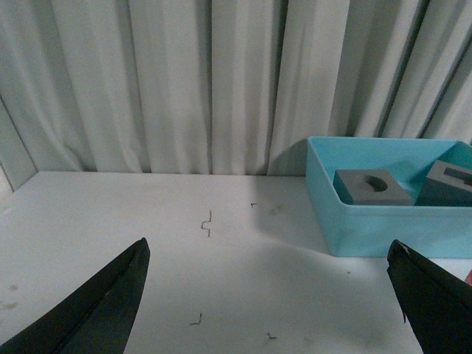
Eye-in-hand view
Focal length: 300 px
**Is the blue box @ column 369, row 235 located at the right of the gripper, in this picture?
1) Yes
2) No**
1) Yes

**Determine if the end effector, advanced 20 inches along its pointing direction, would still be short of the blue box @ column 369, row 235.
1) Yes
2) No**
2) No

